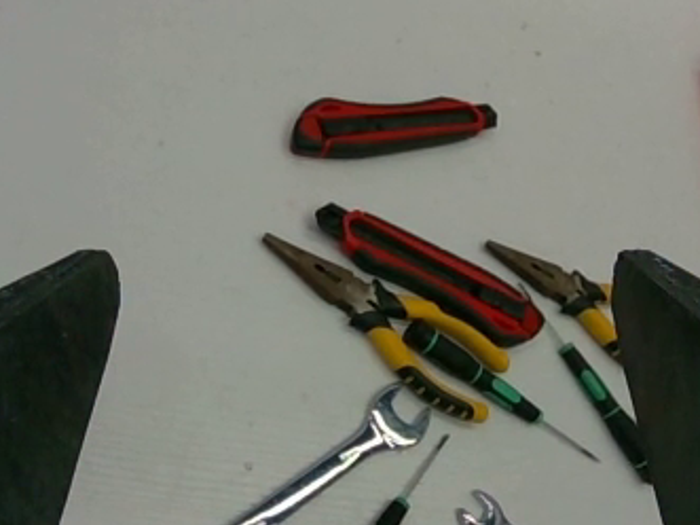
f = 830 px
How much distance lies between the point at column 614, row 142 and the point at column 106, row 134, point to point? I need it in cm. Reply in plain English. Around 38.4cm, point to point.
Is the point at column 614, row 142 nearer to the camera than the point at column 567, row 492, or the other way round? Reply in plain English. Pretty sure it's the point at column 567, row 492.
Estimate the camera's range to the point at column 96, row 519. I need it in cm. Reply in plain English. 39.5cm or so.
Assess if the point at column 106, row 134 is at a larger distance from the camera than the point at column 682, row 344. Yes or no? yes
